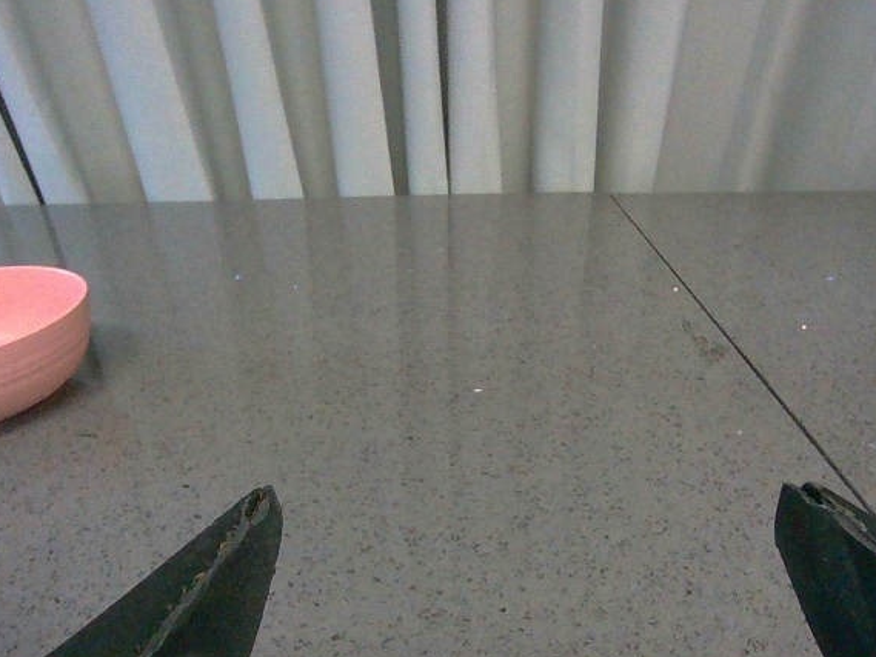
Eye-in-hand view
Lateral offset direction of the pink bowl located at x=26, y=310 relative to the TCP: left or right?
left

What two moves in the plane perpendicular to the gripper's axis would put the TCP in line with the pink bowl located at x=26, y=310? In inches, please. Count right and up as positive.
[-11, -4]

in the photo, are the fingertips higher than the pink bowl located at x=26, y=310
no

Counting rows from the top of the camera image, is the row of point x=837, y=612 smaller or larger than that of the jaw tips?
larger

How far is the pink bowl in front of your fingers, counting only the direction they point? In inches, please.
11

